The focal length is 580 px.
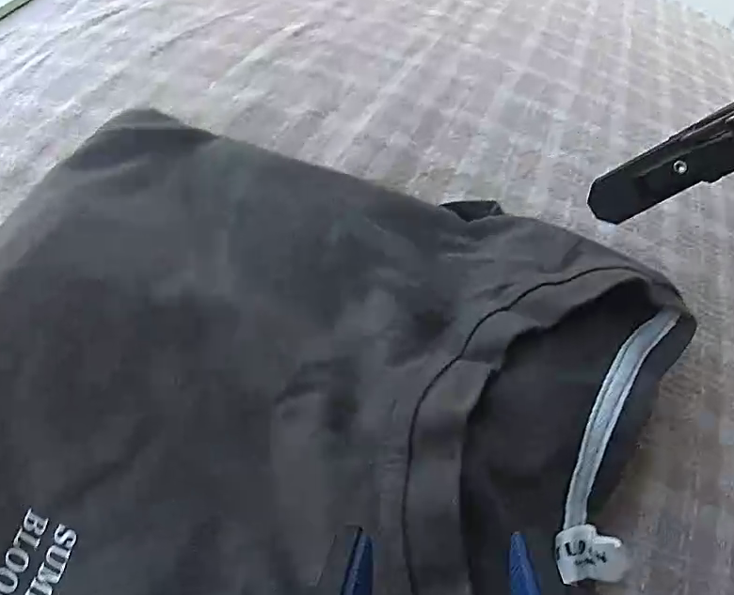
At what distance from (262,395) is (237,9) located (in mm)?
373

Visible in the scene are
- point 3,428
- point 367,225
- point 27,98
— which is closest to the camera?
point 3,428

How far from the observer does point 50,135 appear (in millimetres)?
322

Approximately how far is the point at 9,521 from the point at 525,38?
19.46 inches

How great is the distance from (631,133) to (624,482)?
279mm

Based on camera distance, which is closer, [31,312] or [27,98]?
[31,312]

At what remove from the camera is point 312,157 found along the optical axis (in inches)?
12.49

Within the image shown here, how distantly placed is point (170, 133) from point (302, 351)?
0.139m

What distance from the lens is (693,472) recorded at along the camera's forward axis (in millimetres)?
225

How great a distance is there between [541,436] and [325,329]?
0.089 metres

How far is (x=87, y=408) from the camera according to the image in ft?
0.621

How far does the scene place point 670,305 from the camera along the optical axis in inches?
9.09

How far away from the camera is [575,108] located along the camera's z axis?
394mm

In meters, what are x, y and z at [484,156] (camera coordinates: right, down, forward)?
(0.068, -0.086, 0.338)

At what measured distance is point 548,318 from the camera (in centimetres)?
21.7

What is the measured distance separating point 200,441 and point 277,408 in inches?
1.15

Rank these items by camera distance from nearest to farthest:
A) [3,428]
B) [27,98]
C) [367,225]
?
[3,428], [367,225], [27,98]

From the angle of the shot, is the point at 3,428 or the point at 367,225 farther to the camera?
the point at 367,225

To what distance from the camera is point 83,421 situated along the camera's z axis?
0.612 feet

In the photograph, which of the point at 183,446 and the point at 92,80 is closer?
the point at 183,446

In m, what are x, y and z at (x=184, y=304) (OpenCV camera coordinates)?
(-0.070, 0.001, 0.215)

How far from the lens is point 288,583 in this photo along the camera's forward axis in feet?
0.538

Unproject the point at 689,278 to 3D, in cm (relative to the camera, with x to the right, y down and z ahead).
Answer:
(18.6, -1.6, 30.4)
